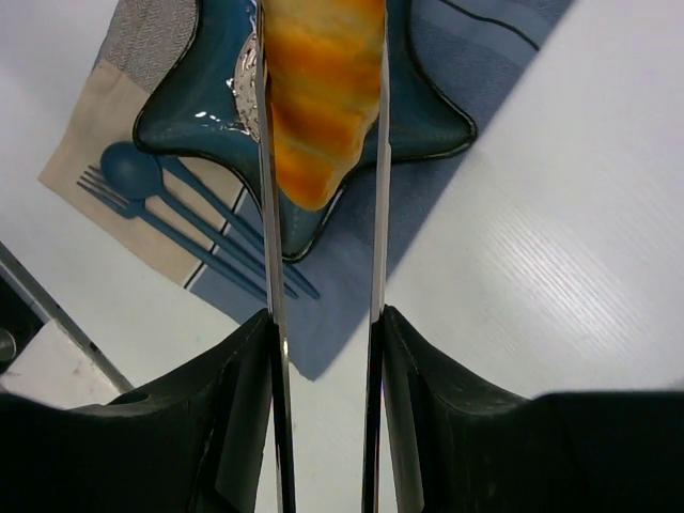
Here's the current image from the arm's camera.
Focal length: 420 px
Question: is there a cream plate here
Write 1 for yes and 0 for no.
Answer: 0

Question: Where in the image do you see the bread, and how far from the camera (in inches)? Not visible? Then just say NOT_FOUND.
Answer: (321, 96), 6.9 inches

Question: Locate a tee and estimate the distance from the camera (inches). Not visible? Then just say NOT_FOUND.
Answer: NOT_FOUND

Question: camera to the point at (545, 215) distance pls
Answer: 10.7 inches

Question: Give a pixel on a star plate, and its distance along the optical axis in inches. Not visible? Then just say NOT_FOUND.
Answer: (428, 128), 10.0 inches

Question: Depth of the point at (607, 370) from the viewer?
Answer: 10.9 inches

